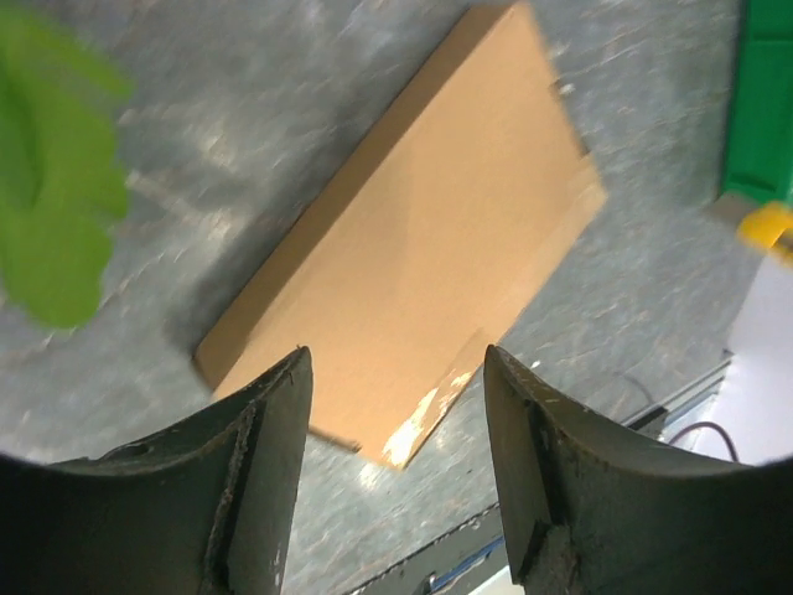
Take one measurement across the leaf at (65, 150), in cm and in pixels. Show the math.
Physical span ~ 7.1 cm
Edge pixels: (65, 35), (65, 326)
Apparent span = 326 - 35 = 291 px
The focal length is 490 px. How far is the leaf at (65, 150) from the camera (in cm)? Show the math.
Depth = focal length * physical span / apparent span = 490 * 7.1 / 291 = 12.0 cm
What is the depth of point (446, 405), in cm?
27.6
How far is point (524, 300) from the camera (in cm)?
27.6
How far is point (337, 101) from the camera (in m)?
0.199
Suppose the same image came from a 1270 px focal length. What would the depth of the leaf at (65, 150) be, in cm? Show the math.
Depth = focal length * physical span / apparent span = 1270 * 7.1 / 291 = 31.0 cm
